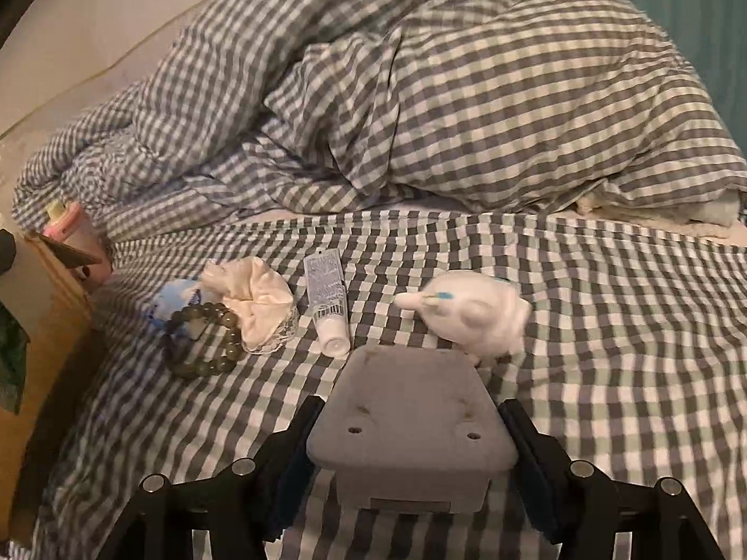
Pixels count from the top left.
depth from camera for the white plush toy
Approximately 164 millimeters
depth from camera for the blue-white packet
Approximately 240 millimeters
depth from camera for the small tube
Approximately 229 millimeters
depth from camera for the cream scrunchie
Approximately 223 millimeters
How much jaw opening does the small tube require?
Approximately 29 millimeters
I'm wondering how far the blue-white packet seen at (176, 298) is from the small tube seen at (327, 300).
Approximately 151 millimeters
